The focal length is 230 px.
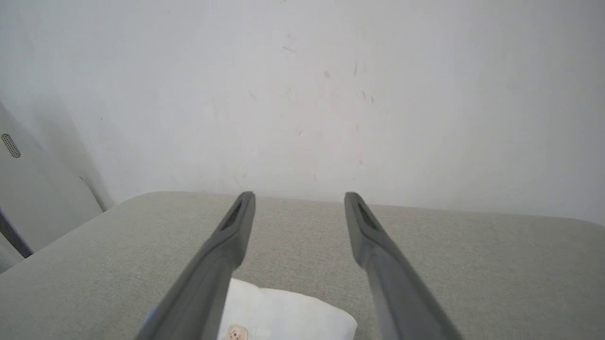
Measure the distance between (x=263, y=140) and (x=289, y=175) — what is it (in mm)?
127

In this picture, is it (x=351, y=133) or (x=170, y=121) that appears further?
(x=170, y=121)

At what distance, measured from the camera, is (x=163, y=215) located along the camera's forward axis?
1.630 feet

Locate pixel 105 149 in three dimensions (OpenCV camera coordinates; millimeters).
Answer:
(-800, -81, 930)

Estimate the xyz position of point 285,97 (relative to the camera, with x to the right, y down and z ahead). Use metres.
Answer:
(-0.040, -0.178, 0.581)

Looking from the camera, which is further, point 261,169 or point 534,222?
point 261,169

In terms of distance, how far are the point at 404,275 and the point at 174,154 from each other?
0.88m

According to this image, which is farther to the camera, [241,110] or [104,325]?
[241,110]

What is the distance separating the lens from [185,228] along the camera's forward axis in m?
0.44

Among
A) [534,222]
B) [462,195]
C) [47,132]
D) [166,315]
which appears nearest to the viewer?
[166,315]

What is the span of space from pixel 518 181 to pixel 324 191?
44.9cm

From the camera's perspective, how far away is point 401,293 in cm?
6.4

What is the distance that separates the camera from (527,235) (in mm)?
340

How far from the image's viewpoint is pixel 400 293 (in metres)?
0.07

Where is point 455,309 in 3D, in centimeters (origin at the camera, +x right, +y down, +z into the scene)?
(16.5, 14.9, 24.0)

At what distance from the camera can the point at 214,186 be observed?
0.81m

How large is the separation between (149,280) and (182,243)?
7.7cm

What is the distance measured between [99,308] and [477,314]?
0.46m

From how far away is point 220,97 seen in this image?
0.64m

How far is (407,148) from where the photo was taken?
1.772 feet

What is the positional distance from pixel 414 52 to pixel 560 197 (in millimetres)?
452

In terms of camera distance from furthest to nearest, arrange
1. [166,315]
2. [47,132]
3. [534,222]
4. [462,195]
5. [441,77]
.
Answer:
[47,132]
[462,195]
[441,77]
[534,222]
[166,315]

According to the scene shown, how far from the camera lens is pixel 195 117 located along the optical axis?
2.300 feet
